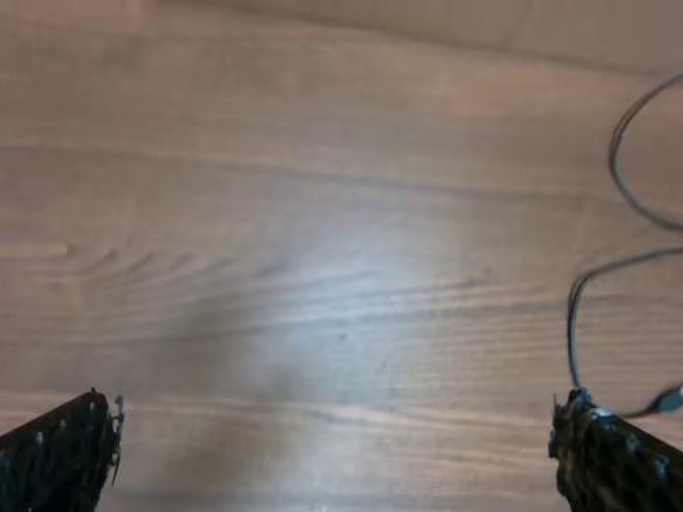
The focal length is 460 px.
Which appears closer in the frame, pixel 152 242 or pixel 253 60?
pixel 152 242

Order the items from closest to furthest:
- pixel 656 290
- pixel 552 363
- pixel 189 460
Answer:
pixel 189 460
pixel 552 363
pixel 656 290

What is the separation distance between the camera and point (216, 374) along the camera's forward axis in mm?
388

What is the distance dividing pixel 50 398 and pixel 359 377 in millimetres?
251

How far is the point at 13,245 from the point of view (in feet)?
1.260

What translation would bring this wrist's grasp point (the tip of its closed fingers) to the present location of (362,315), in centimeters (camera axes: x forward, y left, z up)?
(32.2, -1.9, -1.9)

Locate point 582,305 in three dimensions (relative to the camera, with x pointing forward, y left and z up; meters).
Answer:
(0.452, -0.237, -0.048)

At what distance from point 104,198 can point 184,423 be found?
20.5 centimetres

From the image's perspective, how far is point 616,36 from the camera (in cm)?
46.8

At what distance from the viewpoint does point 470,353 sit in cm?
42.5

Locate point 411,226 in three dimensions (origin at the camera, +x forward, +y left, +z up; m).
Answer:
(0.442, -0.067, 0.028)

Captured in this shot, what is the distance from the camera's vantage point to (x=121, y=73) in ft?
1.411

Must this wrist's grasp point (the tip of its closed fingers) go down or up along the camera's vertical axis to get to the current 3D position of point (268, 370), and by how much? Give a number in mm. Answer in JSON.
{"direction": "down", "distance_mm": 64}

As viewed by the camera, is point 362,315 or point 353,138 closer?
point 362,315

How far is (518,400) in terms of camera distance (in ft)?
1.388

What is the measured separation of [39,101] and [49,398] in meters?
0.260

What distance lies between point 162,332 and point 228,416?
8.9 centimetres

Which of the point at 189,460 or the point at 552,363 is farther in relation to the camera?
the point at 552,363

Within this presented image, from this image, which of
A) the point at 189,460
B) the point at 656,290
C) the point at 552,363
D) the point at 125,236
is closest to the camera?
the point at 189,460

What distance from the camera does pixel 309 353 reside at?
40.3 cm

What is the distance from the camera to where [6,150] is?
1.311 feet

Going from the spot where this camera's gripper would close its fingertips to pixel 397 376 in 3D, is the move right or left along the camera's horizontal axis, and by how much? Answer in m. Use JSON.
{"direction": "right", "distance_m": 0.051}

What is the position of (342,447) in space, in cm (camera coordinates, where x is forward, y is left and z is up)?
(39.1, -0.1, -16.2)

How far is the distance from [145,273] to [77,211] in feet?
0.266

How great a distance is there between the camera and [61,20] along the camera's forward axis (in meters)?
0.432

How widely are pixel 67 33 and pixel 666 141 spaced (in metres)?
0.628

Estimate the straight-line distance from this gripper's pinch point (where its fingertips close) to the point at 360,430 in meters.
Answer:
0.323
